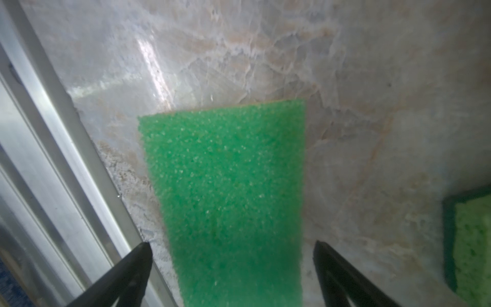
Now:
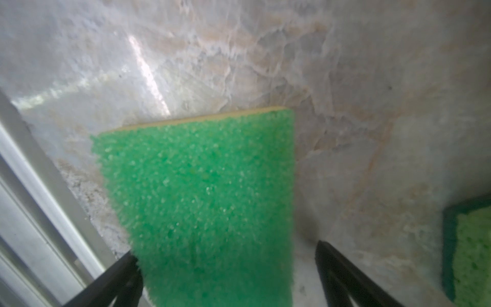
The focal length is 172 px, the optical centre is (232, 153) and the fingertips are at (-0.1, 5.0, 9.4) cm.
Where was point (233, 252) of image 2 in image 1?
[249, 225]
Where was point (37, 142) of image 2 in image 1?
[84, 126]
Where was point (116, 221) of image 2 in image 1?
[143, 200]
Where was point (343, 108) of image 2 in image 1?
[347, 102]
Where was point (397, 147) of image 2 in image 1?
[396, 139]
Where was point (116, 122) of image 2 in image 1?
[151, 110]
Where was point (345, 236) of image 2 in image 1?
[350, 222]
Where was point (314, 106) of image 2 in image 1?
[322, 99]
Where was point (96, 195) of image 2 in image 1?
[128, 175]
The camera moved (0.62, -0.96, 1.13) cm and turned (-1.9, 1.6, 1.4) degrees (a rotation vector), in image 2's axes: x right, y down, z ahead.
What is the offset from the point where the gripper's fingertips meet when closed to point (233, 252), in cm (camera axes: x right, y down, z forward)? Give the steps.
In image 1: (249, 225)
Lens distortion: small
Corrected for the turn = (249, 225) rotated by (1.9, -1.6, -1.4) degrees = (246, 218)
Shift in y = 218 - 252 = -34 px
Pixels from centre = 218 - 153 = 65 px
Depth = (focal length * move down - pixels from centre * move ahead) / shift = (172 * (-0.96) - 65 * 1.13) / (-34) = (-165.12 - 73.45) / (-34) = -238.57 / (-34) = 7.0 cm
Right of the camera: about 0.0 cm
Down from the camera: about 3.8 cm
From the fingertips = (right, down, depth) - fingertips = (0.0, 3.8, 7.0) - (-0.1, 5.0, 9.4) = (0.1, -1.2, -2.4) cm
Is that point where the fingertips would close? no
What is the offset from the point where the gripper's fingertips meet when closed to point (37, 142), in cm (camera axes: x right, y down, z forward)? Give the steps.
In image 1: (84, 126)
Lens distortion: small
Corrected for the turn = (84, 126) rotated by (1.9, -1.6, -1.4) degrees = (74, 123)
Shift in x = 74 - 37 = 37 px
Pixels from centre = 74 - 232 = -158 px
Depth = (focal length * move right - pixels from centre * move ahead) / shift = (172 * 0.62 - (-158) * 1.13) / 37 = (106.64 - (-178.54)) / 37 = 285.18 / 37 = 7.7 cm
Right of the camera = (x - centre x) * depth / focal length = (37 - 232) * 7.7 / 172 = -8.7 cm
Down from the camera = (y - centre y) * depth / focal length = (142 - 153) * 7.7 / 172 = -0.5 cm
From the fingertips = (right, down, depth) - fingertips = (-8.7, -0.5, 7.7) - (-0.1, 5.0, 9.4) = (-8.6, -5.5, -1.7) cm
Is that point where the fingertips would close? no
